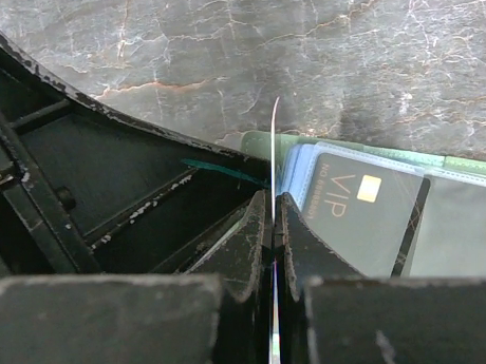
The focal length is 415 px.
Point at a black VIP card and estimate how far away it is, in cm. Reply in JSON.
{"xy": [361, 206], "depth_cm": 20.8}
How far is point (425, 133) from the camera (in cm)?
20.0
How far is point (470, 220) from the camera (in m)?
0.193
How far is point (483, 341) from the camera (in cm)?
3.1
